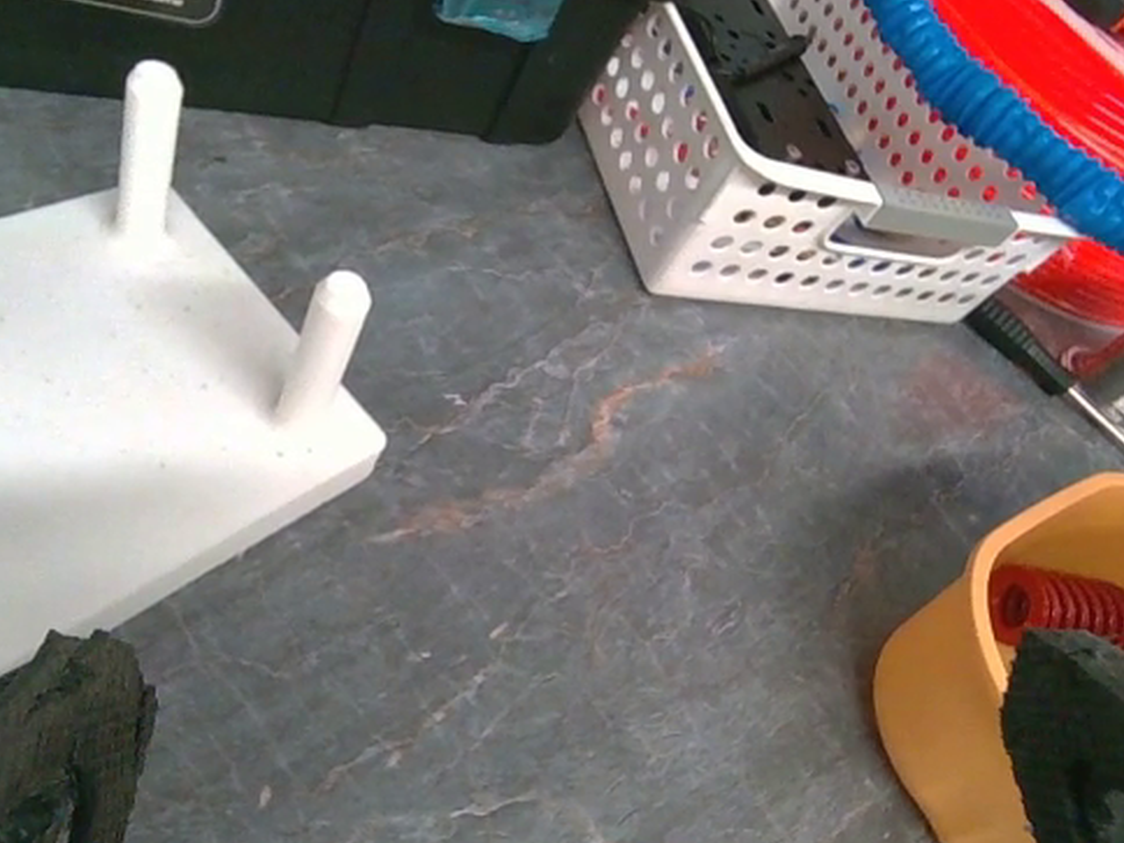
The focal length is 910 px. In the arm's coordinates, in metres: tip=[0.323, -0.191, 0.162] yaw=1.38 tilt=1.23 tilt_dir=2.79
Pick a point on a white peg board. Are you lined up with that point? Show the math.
White peg board: at (35, 372)
Going straight down, the gripper lands: below the image
Error right in the image ≈ -0.106 m
Error up in the image ≈ 0.128 m
Image right, in the arm's axes = (cos(yaw), sin(yaw)) = (cos(1.38), sin(1.38)) = (0.190, 0.982)
Image up, in the arm's axes = (-sin(yaw), cos(yaw)) = (-0.982, 0.190)
Move = error right · image right + error up · image up = -0.106 · (0.190, 0.982) + 0.128 · (-0.982, 0.190) = (-0.146, -0.080) m
New position = tip + move = (0.323, -0.191) + (-0.146, -0.080) = (0.177, -0.271) m
Length of the move = √((-0.146)² + (-0.080)²) = 0.166 m
Lined up (within 0.02 m)? 0.166 ≥ 0.02, so no
